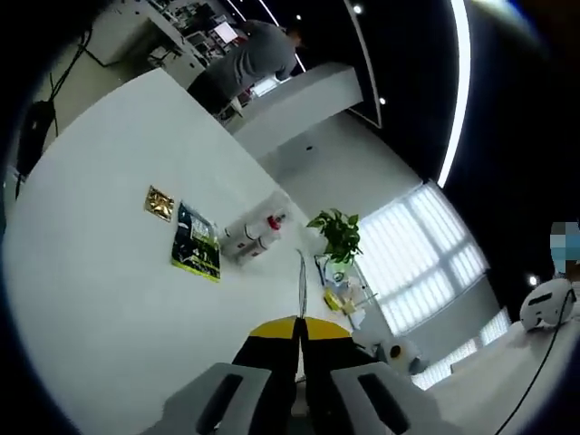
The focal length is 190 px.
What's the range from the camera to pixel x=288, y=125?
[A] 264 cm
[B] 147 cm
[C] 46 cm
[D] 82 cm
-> A
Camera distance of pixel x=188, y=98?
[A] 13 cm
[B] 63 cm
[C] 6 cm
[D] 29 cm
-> B
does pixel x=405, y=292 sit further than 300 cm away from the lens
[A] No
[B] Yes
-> A
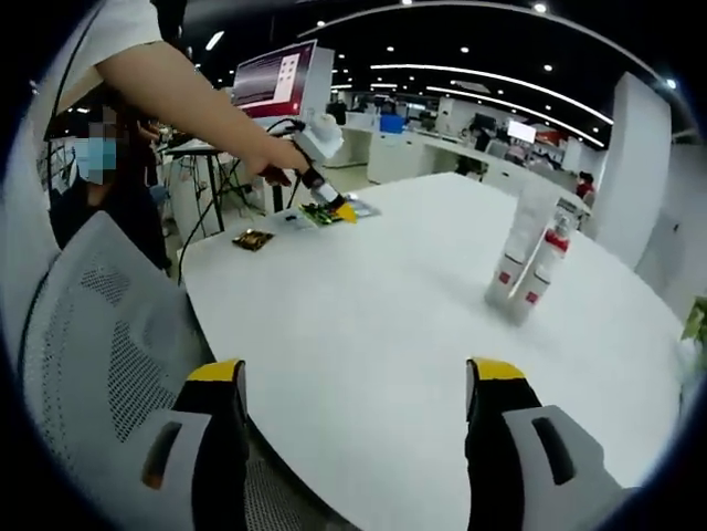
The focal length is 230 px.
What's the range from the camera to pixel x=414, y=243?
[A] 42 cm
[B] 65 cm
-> A
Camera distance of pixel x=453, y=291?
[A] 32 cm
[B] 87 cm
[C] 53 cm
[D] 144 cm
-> A
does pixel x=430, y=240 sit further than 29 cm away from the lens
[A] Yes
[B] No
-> A
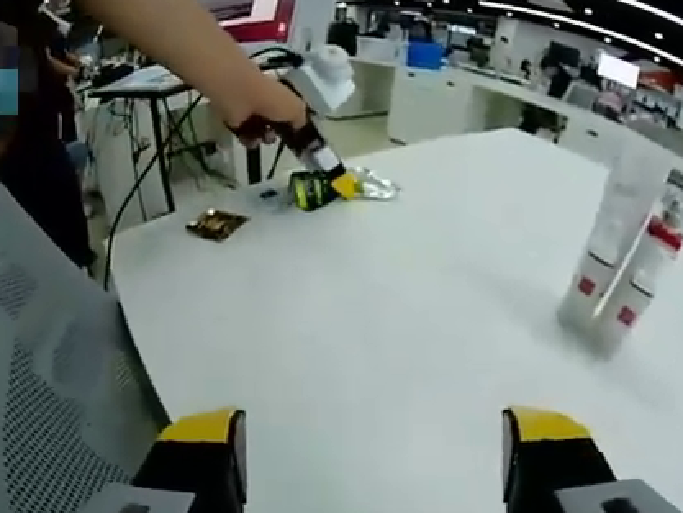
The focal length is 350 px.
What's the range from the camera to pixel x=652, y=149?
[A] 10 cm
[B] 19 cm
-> B
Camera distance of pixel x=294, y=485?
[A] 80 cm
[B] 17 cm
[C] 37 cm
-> B
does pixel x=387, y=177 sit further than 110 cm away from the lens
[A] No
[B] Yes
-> A
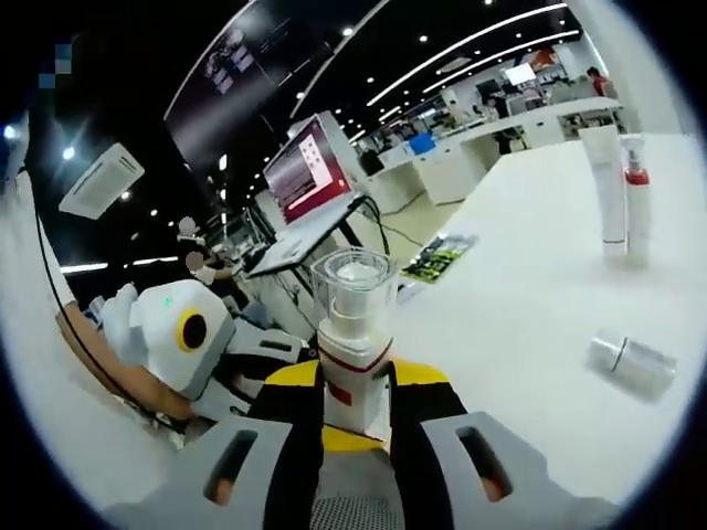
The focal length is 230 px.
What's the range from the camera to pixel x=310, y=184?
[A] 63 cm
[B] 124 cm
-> A
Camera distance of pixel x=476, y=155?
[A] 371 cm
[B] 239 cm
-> B
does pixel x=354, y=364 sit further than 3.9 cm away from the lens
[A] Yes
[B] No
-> A
